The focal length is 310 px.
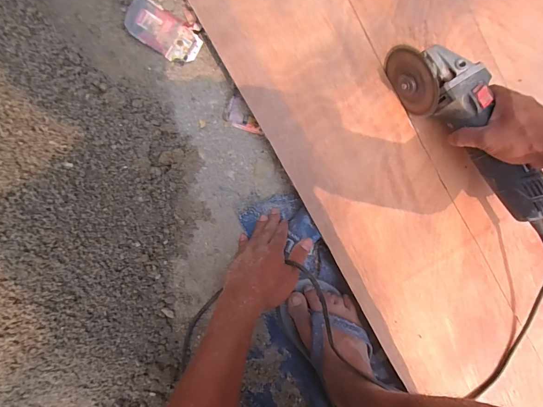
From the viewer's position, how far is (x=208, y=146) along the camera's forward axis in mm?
481

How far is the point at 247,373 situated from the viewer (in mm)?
467

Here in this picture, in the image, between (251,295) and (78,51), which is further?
(78,51)

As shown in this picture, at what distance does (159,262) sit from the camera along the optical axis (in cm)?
46.1

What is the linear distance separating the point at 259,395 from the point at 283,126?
40.8cm

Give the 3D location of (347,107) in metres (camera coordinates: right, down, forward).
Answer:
(0.111, -0.140, 0.459)

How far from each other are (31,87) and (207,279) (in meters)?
0.333

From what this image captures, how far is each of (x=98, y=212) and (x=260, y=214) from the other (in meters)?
0.222

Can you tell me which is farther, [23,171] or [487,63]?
[487,63]

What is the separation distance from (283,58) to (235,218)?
0.243 m

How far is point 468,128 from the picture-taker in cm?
40.5

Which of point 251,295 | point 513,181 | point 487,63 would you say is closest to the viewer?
point 251,295

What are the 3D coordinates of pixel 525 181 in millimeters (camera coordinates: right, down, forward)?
(331, -29, 407)

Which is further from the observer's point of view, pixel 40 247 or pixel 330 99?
pixel 330 99

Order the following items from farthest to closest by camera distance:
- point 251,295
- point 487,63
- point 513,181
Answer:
point 487,63
point 513,181
point 251,295

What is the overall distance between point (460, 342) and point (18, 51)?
2.390ft

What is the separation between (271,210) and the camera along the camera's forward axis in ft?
1.596

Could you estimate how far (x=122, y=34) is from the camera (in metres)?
0.461

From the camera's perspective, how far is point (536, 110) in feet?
1.201

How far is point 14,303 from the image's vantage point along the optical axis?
1.135 ft

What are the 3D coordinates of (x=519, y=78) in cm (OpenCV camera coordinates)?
(37.1, -18.7, 47.1)

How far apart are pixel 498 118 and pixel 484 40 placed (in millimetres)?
154

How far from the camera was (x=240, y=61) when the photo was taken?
0.450 meters
